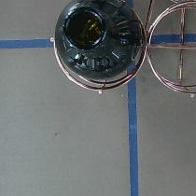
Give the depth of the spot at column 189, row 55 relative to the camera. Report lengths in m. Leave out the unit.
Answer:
0.499
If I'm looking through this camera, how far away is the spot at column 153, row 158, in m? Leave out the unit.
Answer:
0.521
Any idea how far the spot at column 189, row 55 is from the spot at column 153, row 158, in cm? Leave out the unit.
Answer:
13.1
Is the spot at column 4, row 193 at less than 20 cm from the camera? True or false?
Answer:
False
